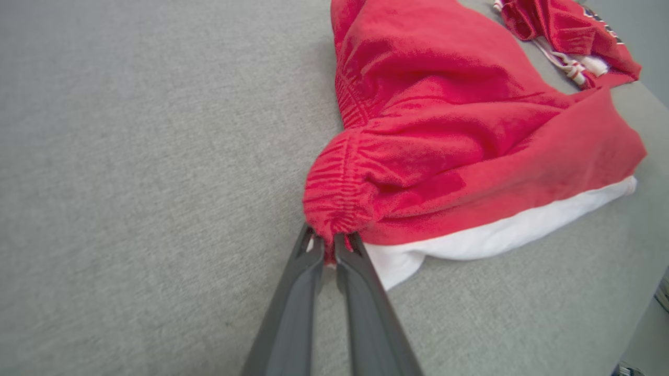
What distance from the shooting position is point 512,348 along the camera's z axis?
0.140 meters

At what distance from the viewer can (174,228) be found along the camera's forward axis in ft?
0.400

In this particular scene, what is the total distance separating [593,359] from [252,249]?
0.699 ft

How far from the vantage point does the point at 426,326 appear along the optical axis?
0.133 m

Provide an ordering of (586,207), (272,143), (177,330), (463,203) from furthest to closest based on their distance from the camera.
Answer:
(586,207), (272,143), (463,203), (177,330)

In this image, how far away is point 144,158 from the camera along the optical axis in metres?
0.135

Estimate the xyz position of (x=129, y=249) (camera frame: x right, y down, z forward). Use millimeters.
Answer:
(-94, 23, 114)

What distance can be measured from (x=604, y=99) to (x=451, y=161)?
0.121m

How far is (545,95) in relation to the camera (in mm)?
140

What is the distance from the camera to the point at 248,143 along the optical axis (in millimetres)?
152

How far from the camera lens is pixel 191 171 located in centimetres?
13.7

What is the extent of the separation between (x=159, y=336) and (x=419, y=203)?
0.128 metres

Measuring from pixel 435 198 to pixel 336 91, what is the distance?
10.1cm

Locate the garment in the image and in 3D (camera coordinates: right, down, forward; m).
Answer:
(444, 131), at (0.052, -0.033, 0.123)

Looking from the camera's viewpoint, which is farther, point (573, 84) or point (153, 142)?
point (573, 84)

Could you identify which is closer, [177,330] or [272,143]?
[177,330]

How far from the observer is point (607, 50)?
0.275 metres

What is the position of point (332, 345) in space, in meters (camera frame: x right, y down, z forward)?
(-0.001, 0.068, 0.118)
